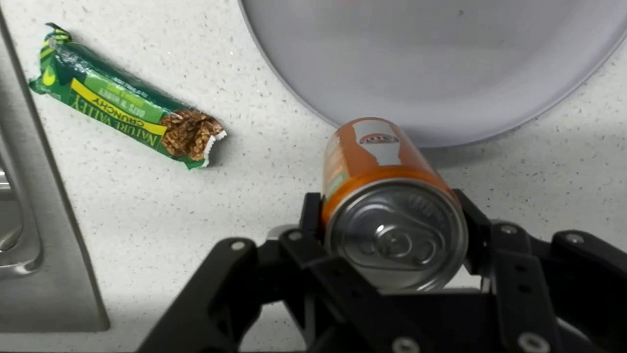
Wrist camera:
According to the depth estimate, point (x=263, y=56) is 0.244 m from the camera.
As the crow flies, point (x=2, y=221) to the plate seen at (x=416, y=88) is 0.377 m.
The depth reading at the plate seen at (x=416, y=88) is 0.260 m.
